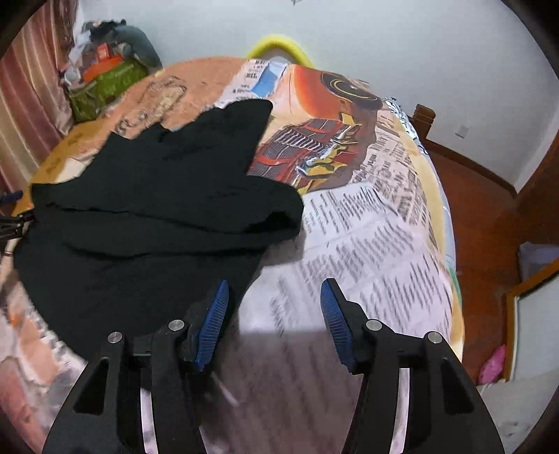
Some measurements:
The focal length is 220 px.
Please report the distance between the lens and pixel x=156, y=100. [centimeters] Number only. 42.2
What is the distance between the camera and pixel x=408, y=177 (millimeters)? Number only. 202
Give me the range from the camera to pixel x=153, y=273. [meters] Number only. 0.132
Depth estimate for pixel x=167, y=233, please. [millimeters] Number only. 143
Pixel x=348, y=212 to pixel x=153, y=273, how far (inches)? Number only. 6.2
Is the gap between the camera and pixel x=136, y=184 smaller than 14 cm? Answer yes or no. No
